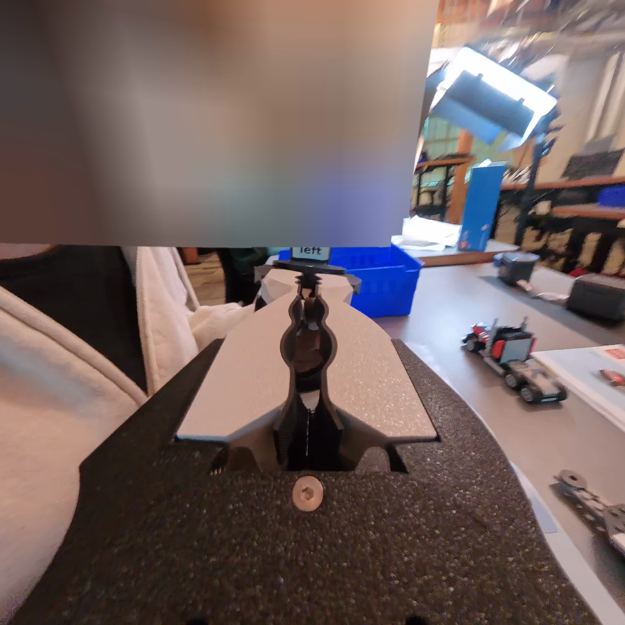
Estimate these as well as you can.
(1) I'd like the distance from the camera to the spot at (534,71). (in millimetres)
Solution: Around 4198mm.
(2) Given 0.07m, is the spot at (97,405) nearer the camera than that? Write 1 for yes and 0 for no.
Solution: 0
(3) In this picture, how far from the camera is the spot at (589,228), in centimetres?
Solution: Around 168.7cm.
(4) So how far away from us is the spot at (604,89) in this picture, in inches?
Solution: Around 155.8in.
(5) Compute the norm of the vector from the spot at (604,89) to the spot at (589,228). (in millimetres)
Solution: Around 4475mm.
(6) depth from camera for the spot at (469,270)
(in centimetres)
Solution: Around 72.3cm.
